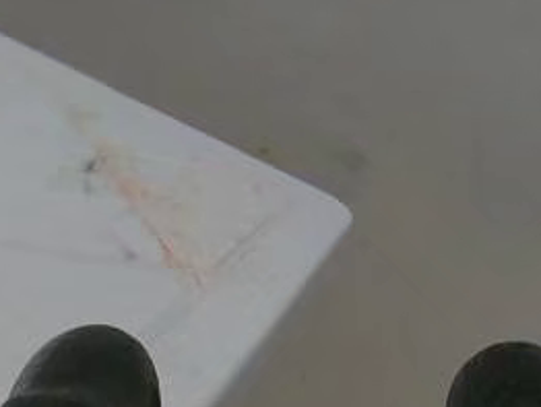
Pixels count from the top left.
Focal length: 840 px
Query: How much distance separates the camera from the point at (529, 393)? I need it in millimeters.
Result: 88 mm.
Query: Need the closer of the point at (203, 383) and the point at (238, 172) to the camera.
Result: The point at (203, 383).
Query: What's the camera depth reading for the point at (160, 230)? I need it in millimeters.
Result: 395 mm.
